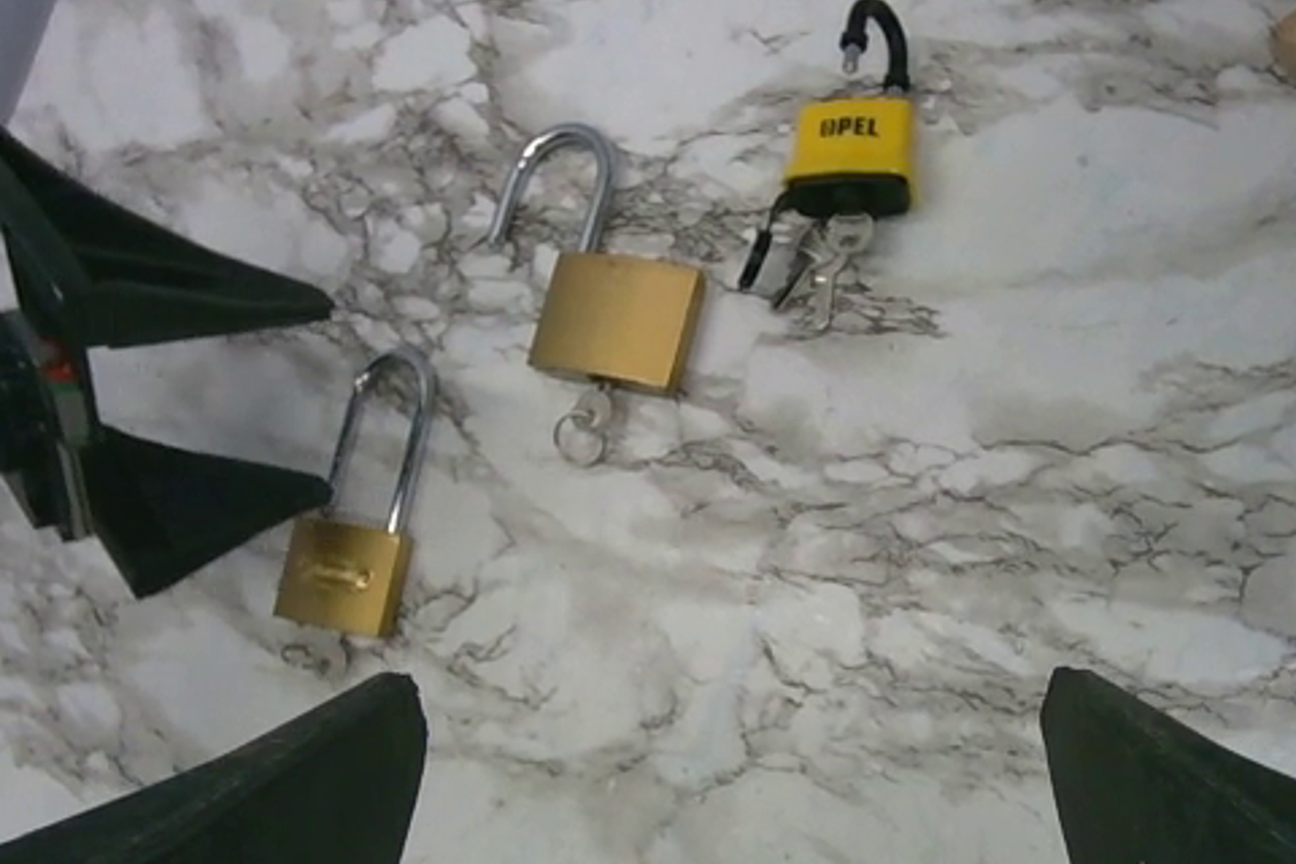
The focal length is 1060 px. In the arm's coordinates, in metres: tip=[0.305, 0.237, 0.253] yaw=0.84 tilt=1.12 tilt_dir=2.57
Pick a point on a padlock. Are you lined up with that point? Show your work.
Padlock: at (344, 576)
Where the gripper would land, going straight down: (971, 752)
Error right in the picture: about -0.256 m
Error up in the picture: about 0.079 m
Picture right, in the arm's axes = (cos(yaw), sin(yaw)) = (cos(0.84), sin(0.84)) = (0.667, 0.745)
Picture up, in the arm's axes = (-sin(yaw), cos(yaw)) = (-0.745, 0.667)
Move = error right * picture right + error up * picture up = -0.256 * (0.667, 0.745) + 0.079 * (-0.745, 0.667) = (-0.230, -0.138) m
New position = tip + move = (0.305, 0.237) + (-0.230, -0.138) = (0.075, 0.099) m
Length of the move = sqrt((-0.230)^2 + (-0.138)^2) = 0.268 m
Lined up (within 0.02 m)? 0.268 >= 0.02, so no
